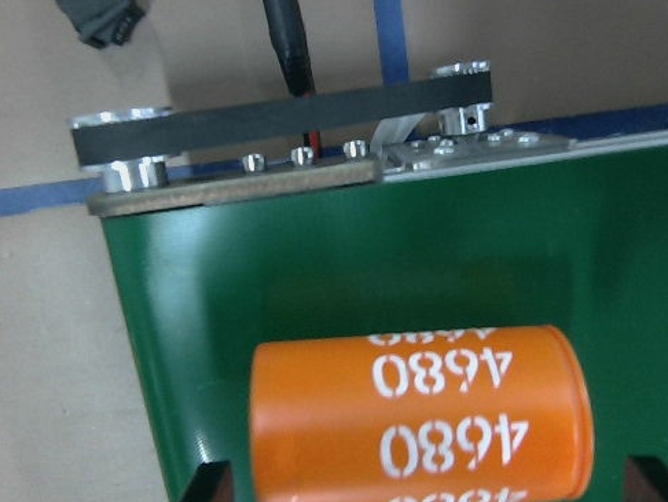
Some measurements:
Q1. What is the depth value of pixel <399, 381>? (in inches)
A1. roughly 6.1 in

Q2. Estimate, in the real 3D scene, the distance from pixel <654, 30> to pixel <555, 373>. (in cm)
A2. roughly 15.2 cm

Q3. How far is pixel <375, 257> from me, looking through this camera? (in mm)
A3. roughly 180 mm

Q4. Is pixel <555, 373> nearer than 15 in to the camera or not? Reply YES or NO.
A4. YES

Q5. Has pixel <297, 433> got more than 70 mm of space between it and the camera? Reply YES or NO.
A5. YES

